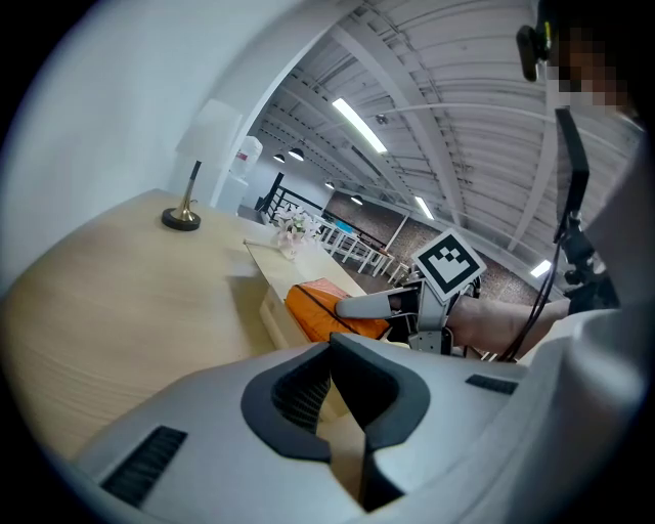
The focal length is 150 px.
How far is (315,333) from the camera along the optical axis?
20.5cm

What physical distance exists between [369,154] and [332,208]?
93.44 inches

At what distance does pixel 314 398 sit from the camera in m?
0.08

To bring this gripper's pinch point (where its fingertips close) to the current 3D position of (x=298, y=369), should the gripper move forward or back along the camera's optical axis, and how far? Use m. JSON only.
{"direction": "back", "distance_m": 0.041}

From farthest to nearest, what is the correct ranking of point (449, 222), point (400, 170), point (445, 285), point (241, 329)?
point (449, 222), point (400, 170), point (241, 329), point (445, 285)

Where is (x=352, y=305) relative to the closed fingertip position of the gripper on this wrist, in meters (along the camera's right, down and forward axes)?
(0.023, 0.005, 0.087)

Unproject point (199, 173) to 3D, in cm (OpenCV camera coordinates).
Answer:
(-80.3, -54.1, 71.0)

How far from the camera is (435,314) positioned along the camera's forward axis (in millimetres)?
142

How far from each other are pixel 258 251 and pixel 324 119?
3814mm

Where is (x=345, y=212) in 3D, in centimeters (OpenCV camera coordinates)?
(56.4, -168.1, 518.8)

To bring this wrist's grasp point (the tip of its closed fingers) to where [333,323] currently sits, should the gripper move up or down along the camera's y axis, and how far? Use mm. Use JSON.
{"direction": "down", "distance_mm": 33}

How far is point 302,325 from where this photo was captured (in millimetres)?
214

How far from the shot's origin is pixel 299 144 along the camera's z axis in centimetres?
439.9

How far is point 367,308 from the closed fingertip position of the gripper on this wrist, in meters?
0.09

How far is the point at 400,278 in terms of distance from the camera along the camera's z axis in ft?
14.11

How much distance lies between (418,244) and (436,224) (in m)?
0.82

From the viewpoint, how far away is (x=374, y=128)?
7.949 feet

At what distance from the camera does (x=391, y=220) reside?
4.62 m

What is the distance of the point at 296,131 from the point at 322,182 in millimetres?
1916

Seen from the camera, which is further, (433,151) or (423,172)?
(423,172)

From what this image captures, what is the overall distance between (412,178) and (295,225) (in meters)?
4.16

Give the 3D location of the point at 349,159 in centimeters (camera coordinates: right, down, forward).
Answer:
(61.3, -306.5, 413.8)

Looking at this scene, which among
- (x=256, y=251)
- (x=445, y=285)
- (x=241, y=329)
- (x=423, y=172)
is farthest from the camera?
(x=423, y=172)

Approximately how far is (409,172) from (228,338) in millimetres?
4361

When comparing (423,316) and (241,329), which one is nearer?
(423,316)

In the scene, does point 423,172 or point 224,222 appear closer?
point 224,222

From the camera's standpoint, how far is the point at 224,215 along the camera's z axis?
63.3 centimetres
